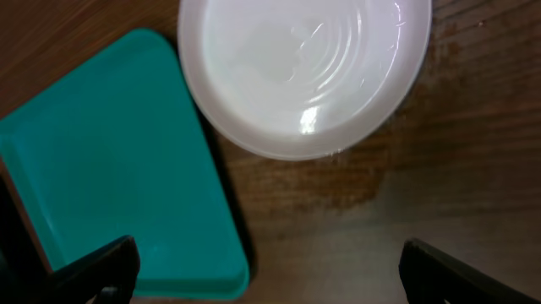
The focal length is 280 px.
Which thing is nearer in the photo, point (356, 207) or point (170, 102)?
point (356, 207)

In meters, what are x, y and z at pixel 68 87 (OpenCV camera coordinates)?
(-0.255, -0.081, 0.348)

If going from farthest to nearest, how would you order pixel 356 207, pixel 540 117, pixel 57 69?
pixel 57 69, pixel 356 207, pixel 540 117

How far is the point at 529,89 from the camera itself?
0.562 feet

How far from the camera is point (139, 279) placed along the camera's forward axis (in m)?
0.400

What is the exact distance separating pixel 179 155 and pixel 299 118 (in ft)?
0.489

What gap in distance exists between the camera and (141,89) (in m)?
0.304

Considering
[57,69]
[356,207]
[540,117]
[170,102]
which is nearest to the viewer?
[540,117]

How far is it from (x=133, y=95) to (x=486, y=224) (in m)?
0.353

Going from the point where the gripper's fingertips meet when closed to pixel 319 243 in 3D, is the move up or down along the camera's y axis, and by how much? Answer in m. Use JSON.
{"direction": "down", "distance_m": 0.054}

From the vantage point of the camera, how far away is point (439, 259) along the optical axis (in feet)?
0.243

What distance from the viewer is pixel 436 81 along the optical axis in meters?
0.191

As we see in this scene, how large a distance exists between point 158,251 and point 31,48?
33.0 centimetres

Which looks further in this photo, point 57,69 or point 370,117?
point 57,69

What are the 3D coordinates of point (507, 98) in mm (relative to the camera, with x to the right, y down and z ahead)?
(156, -34, 177)

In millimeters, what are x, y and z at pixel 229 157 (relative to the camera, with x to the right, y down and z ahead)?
(-39, 7, 281)

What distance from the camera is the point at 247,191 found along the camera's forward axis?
0.926 feet

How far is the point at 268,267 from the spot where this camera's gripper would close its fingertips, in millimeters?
219

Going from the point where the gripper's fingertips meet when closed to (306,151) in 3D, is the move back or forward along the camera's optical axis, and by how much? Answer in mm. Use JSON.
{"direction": "forward", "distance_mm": 123}

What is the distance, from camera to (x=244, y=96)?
24.4cm

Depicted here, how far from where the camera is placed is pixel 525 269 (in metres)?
0.196

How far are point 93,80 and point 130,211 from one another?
0.173 m

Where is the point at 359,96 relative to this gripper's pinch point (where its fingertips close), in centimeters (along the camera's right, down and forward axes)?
(7.0, -7.6, 11.3)

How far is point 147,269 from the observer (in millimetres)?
386

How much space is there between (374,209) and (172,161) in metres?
0.218

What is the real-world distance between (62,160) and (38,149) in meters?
0.059
